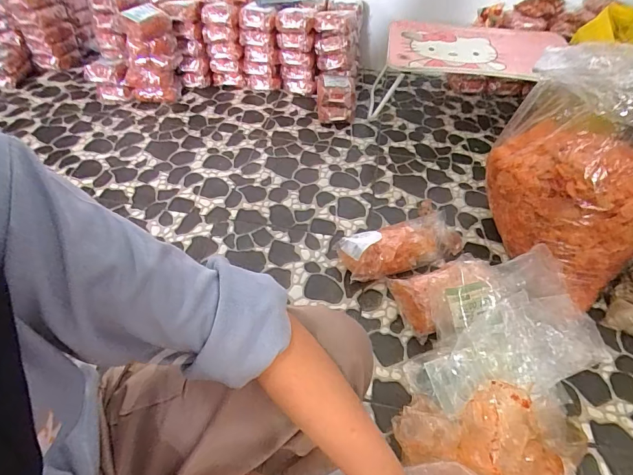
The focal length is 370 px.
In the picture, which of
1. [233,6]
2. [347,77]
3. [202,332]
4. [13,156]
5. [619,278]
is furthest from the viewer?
[347,77]

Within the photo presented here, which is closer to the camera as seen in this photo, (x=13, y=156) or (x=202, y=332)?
(x=13, y=156)

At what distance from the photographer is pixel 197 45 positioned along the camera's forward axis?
116.1 centimetres

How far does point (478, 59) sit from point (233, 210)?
0.810 meters

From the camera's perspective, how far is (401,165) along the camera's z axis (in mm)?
1137

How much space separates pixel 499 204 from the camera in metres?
0.855

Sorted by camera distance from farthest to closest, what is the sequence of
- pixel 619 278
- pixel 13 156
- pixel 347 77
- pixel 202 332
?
pixel 347 77, pixel 619 278, pixel 202 332, pixel 13 156

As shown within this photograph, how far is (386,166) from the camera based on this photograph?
1140 millimetres

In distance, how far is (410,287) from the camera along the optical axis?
757 millimetres

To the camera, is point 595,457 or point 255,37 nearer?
point 595,457

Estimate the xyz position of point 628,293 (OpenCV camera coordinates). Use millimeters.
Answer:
(663, 119, 789)

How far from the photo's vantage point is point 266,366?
29.6 cm

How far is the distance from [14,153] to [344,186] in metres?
0.907

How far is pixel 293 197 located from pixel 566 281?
2.210ft

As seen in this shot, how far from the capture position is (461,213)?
3.346ft

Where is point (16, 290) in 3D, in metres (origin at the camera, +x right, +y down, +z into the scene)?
(-0.151, 0.027, 0.187)

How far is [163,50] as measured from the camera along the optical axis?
1106 mm

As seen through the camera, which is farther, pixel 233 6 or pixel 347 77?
pixel 347 77

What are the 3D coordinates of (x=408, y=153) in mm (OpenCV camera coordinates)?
(292, -266, 1178)

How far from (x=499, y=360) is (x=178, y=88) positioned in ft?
3.869

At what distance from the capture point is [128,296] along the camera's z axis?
0.233 m

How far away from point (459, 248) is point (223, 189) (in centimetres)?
64.2

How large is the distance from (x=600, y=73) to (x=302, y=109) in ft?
2.767
